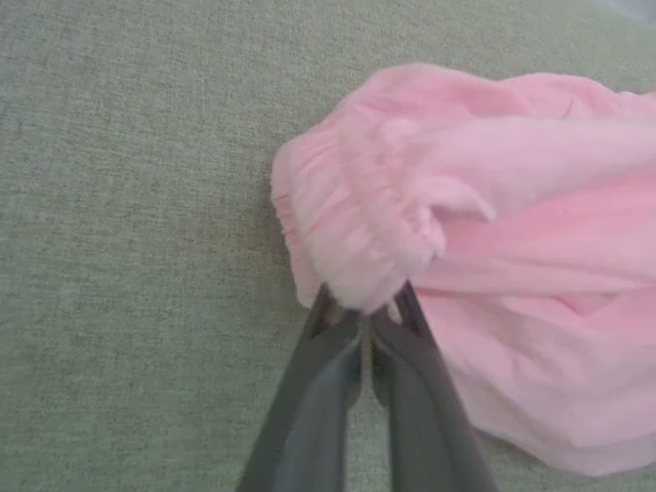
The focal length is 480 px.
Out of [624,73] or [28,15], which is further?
[624,73]

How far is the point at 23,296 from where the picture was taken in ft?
0.44

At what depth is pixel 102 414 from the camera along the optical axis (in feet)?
0.43

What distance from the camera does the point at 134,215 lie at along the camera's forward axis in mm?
152

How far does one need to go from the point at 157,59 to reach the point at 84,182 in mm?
57

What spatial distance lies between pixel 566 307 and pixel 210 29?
0.17 meters

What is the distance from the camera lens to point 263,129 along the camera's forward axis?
181 mm

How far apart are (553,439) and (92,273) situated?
0.510 ft

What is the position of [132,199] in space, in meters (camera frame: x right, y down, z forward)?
(-0.062, -0.015, 0.154)

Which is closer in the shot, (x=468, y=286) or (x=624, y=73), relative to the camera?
(x=468, y=286)

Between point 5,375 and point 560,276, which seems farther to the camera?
point 560,276

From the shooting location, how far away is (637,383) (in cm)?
16.5

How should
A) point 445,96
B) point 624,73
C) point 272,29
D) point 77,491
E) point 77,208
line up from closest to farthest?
point 77,491, point 77,208, point 445,96, point 272,29, point 624,73

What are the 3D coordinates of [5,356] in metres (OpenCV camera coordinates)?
(-0.085, 0.029, 0.128)

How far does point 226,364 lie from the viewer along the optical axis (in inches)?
5.74

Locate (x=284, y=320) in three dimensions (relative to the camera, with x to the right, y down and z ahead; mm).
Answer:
(-14, 24, 156)

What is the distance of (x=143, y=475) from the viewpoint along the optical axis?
129 millimetres

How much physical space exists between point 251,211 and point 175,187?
2.6 cm

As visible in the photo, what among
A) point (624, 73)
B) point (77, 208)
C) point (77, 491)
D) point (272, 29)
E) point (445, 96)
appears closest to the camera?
point (77, 491)

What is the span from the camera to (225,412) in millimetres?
142

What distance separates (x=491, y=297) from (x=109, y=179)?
12.6 centimetres

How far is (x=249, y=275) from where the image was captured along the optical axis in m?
0.16

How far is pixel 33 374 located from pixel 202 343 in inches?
1.72
